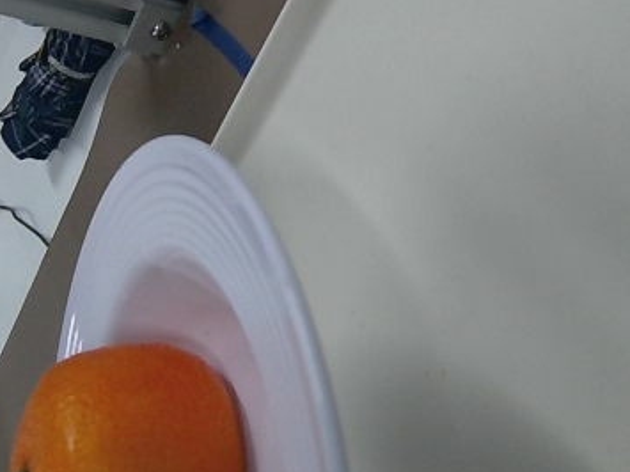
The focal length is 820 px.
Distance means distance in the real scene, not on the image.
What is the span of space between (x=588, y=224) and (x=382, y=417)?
101 millimetres

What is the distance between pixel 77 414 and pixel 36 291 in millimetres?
328

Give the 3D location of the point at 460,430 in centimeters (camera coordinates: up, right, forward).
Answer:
(-6.2, 4.6, 27.0)

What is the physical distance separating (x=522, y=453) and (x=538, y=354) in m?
0.030

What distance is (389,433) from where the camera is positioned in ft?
0.955

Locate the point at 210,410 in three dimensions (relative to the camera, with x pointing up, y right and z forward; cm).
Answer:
(-4.5, -2.7, 21.1)

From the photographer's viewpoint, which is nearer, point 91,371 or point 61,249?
point 91,371

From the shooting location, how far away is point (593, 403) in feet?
0.781

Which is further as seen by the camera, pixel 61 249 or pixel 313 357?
pixel 61 249

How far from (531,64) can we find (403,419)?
12.5 cm

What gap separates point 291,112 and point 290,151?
0.016 metres

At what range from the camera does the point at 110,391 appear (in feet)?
0.667

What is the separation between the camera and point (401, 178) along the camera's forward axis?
29.5 centimetres

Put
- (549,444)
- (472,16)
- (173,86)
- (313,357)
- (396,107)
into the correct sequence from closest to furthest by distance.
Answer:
(313,357), (549,444), (472,16), (396,107), (173,86)

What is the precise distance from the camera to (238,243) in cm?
17.6

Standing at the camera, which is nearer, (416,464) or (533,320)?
(533,320)

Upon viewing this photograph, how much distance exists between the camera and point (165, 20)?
0.400 metres

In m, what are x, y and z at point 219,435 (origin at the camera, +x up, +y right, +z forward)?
(-0.050, -0.024, 0.209)

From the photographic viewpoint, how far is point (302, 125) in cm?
33.5

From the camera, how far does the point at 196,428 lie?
207 mm

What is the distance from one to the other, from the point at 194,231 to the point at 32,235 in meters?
0.613

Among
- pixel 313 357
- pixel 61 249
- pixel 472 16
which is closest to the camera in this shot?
pixel 313 357

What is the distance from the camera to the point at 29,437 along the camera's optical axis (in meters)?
0.204
